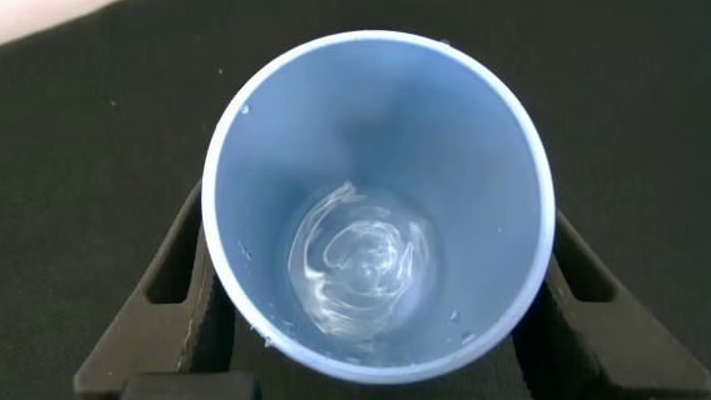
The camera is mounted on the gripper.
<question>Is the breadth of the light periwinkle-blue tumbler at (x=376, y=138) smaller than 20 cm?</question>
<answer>Yes.</answer>
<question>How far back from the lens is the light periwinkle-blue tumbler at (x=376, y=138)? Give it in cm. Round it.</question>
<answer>About 11 cm.</answer>
